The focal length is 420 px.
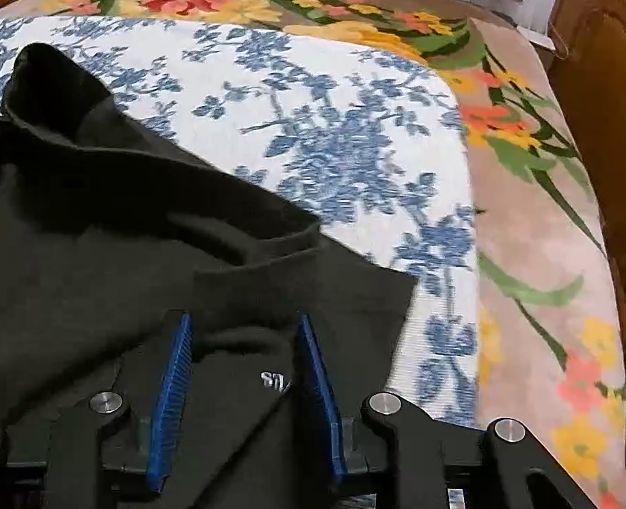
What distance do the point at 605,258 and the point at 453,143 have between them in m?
0.518

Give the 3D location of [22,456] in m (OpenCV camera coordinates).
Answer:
(-0.050, 0.038, 0.057)

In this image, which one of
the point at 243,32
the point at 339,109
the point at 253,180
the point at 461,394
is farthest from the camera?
the point at 243,32

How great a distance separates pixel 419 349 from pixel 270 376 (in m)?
0.049

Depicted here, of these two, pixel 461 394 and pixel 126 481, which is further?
pixel 461 394

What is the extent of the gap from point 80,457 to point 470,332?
4.87 inches

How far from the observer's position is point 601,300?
49.0 centimetres

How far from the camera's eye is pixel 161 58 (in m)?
0.210

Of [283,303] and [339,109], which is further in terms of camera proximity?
[339,109]

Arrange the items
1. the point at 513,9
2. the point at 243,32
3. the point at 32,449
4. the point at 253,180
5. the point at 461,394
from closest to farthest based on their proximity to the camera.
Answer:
the point at 32,449 < the point at 461,394 < the point at 253,180 < the point at 243,32 < the point at 513,9

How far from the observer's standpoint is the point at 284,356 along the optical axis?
4.91 inches

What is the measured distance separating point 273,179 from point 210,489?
11.5cm

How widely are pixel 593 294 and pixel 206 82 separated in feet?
1.809

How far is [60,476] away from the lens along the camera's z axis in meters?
0.052

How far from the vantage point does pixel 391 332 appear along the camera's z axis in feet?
0.441

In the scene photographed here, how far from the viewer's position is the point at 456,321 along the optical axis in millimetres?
142

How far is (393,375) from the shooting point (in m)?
0.128

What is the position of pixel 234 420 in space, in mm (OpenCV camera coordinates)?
(-19, 44, 107)

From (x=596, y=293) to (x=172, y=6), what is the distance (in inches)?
39.55

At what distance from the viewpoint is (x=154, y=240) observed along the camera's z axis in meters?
0.145

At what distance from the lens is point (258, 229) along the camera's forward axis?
147 millimetres

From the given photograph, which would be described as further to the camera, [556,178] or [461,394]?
[556,178]

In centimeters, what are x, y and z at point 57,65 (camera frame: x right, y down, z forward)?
(-10.3, -7.8, 14.0)
